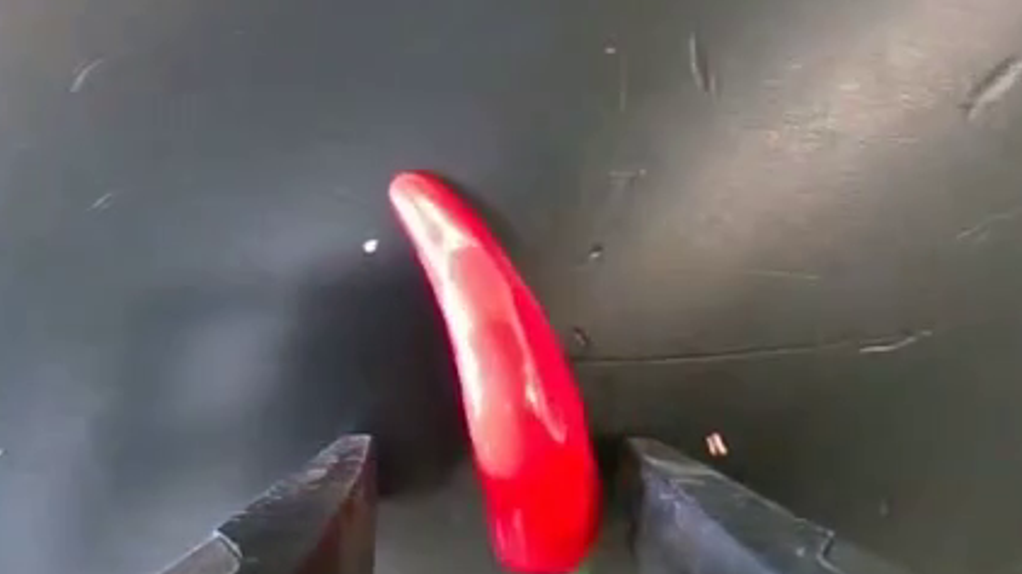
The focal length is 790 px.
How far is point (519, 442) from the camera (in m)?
0.094
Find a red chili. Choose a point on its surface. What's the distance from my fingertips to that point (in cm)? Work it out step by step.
Where the fingertips would meet: pixel (511, 478), depth: about 11.0 cm
Red chili: pixel (492, 371), depth: about 9.5 cm
Forward = object depth - fingertip depth = 9.5 - 11.0 = -1.5 cm
Right of the fingertips: about -0.4 cm
Down from the fingertips: about -1.5 cm
Straight-line distance = sqrt(forward^2 + right^2 + down^2) = sqrt((-1.5)^2 + (-0.4)^2 + (-1.5)^2) = 2.2 cm
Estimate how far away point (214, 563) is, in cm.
6.8
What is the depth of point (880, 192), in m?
0.100
